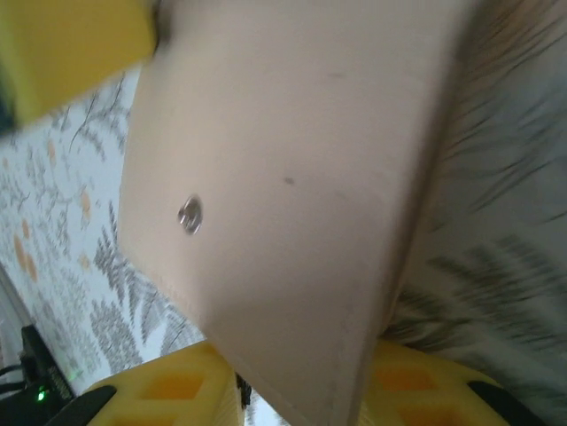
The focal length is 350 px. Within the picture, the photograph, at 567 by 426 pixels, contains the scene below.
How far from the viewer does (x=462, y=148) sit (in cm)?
6.6

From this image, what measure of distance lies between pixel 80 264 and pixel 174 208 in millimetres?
160

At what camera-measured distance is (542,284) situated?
0.061m

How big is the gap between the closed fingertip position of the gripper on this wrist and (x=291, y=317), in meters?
0.019

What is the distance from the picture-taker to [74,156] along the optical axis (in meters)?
0.201

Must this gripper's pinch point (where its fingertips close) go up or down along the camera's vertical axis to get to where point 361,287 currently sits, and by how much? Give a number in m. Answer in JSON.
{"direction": "up", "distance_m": 0.021}

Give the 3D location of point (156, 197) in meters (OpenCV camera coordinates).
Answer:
(-0.045, -0.005, 0.119)

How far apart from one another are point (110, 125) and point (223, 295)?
0.382 ft

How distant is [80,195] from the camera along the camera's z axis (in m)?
0.206

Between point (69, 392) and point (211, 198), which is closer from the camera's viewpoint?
point (211, 198)

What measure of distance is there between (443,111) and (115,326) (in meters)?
0.209

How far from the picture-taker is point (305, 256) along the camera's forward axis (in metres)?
0.077

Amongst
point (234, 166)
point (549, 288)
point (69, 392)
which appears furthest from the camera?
point (69, 392)

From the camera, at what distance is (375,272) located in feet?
0.227

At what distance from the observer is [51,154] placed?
0.229 metres

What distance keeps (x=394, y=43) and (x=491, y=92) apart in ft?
0.065

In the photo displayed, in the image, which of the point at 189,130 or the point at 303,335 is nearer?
the point at 303,335

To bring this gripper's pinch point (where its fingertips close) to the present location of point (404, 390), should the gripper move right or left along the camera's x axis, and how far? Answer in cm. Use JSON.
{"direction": "right", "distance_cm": 2.1}

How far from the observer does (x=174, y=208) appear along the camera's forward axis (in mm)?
110

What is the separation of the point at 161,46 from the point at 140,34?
0.020 metres

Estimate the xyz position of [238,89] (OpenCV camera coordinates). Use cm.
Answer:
(-1.2, -3.1, 8.8)

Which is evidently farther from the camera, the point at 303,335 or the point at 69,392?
the point at 69,392

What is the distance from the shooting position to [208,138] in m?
0.096

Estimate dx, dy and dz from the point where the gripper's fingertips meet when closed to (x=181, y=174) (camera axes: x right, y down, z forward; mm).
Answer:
(-33, -47, 13)

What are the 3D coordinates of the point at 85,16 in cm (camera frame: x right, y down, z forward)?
(-4.2, -4.1, 7.1)

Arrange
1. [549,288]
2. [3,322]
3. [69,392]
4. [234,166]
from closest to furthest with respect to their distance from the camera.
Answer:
[549,288], [234,166], [69,392], [3,322]
